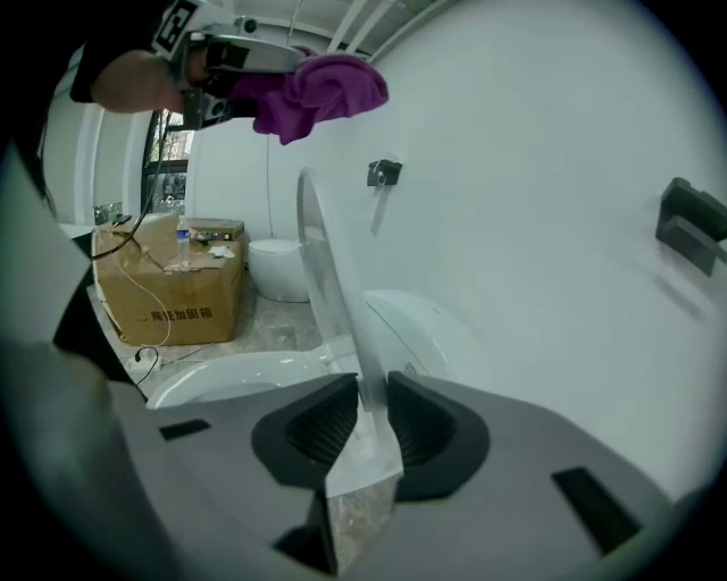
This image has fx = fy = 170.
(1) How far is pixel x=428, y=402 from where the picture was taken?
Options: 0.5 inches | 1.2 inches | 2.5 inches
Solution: 2.5 inches
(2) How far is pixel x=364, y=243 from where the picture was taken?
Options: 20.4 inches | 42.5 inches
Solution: 42.5 inches
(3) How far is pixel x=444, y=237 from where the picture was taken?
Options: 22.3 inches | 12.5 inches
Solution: 22.3 inches
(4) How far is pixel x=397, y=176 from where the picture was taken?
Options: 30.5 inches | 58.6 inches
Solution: 30.5 inches
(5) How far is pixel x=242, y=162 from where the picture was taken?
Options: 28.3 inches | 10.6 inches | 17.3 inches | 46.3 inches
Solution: 46.3 inches
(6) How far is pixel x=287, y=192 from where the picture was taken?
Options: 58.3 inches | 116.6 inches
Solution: 58.3 inches
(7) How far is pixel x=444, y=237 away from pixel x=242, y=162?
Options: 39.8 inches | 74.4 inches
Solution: 74.4 inches
